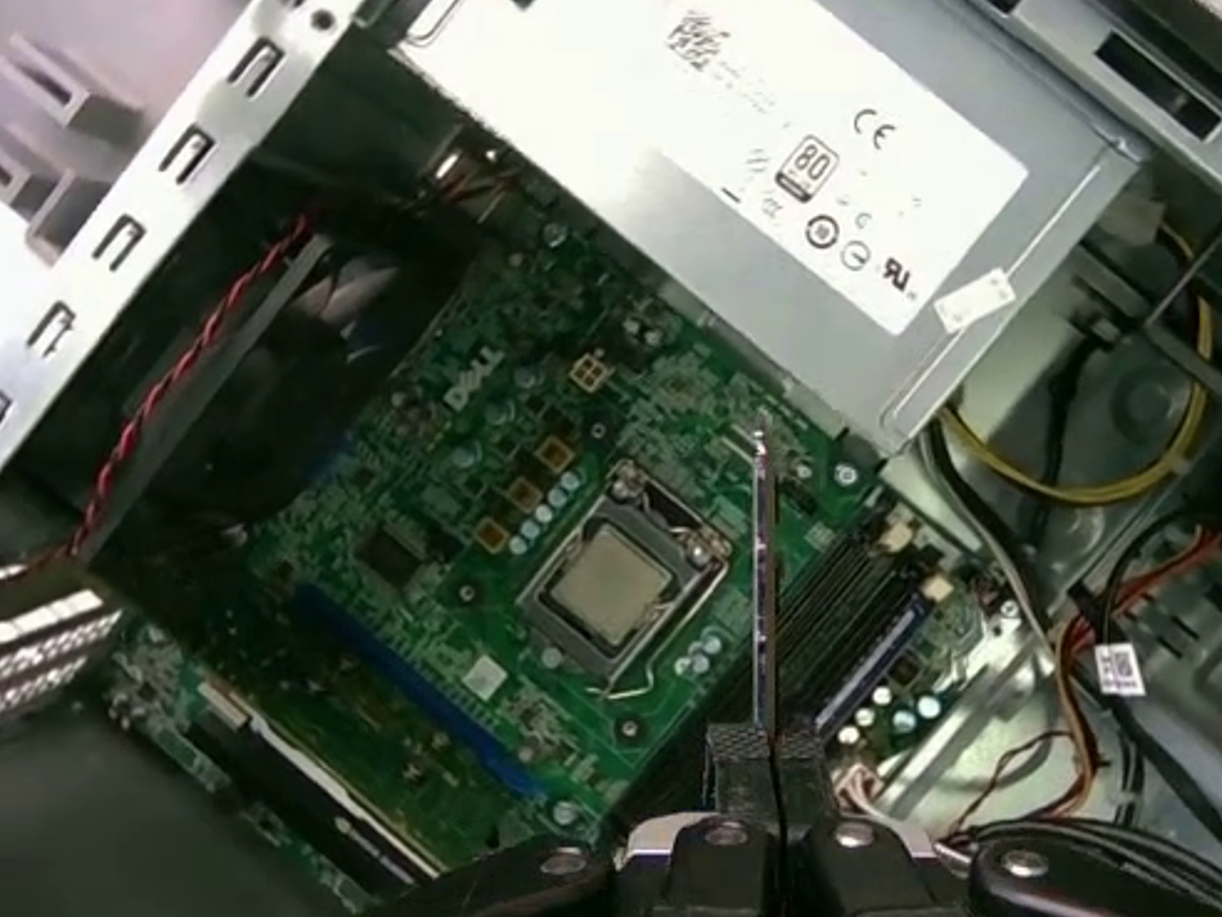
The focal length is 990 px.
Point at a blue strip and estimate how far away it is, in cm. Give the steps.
Pixel: (319, 607)
Edge pixels: (298, 588), (541, 797)
Size in pixels = sqrt((541 - 298)**2 + (797 - 588)**2) = 321 px
Physical size ~ 11.4 cm
Depth = focal length * physical size / size in pixels = 990 * 11.4 / 321 = 35.2 cm
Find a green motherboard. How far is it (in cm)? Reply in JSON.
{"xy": [495, 605], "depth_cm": 34.9}
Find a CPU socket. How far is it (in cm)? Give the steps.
Pixel: (639, 562)
Edge pixels: (562, 648), (684, 504)
Size in pixels = sqrt((684 - 562)**2 + (648 - 504)**2) = 189 px
Physical size ~ 6.6 cm
Depth = focal length * physical size / size in pixels = 990 * 6.6 / 189 = 34.6 cm
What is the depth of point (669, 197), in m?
0.20
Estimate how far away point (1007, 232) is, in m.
0.20
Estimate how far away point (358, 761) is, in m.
0.29
